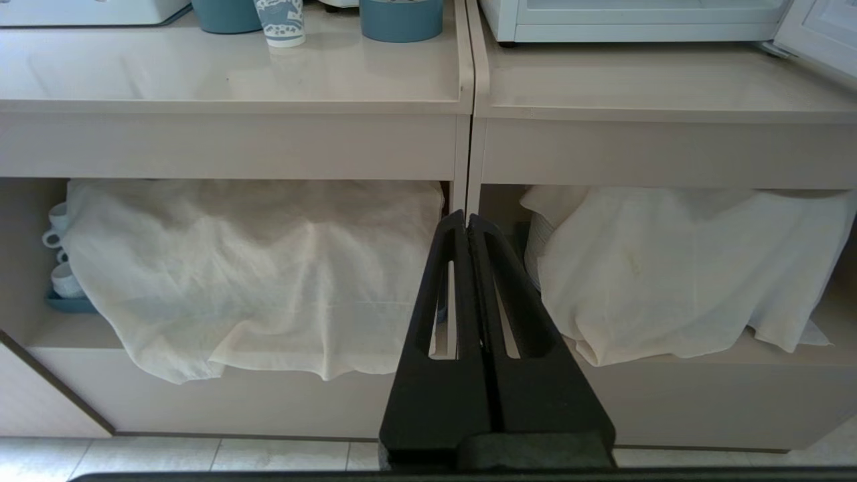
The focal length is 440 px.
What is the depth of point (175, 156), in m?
0.51
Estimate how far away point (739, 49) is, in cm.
57.0
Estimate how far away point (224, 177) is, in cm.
53.1
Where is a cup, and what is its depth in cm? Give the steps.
Location: (275, 21)
Edge pixels: (261, 24), (303, 20)
Span in the image = sqrt((303 - 261)^2 + (24 - 20)^2) = 42 px
Physical span: about 5.3 cm
Distance from the camera = focal length * physical span / span in the image = 440 * 5.3 / 42 = 55.5 cm
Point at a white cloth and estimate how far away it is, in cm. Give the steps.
Location: (677, 265)
Edge pixels: (538, 275), (827, 280)
Span in the image = sqrt((827 - 538)^2 + (280 - 275)^2) = 289 px
Physical span: about 46.8 cm
Distance from the camera = focal length * physical span / span in the image = 440 * 46.8 / 289 = 71.3 cm
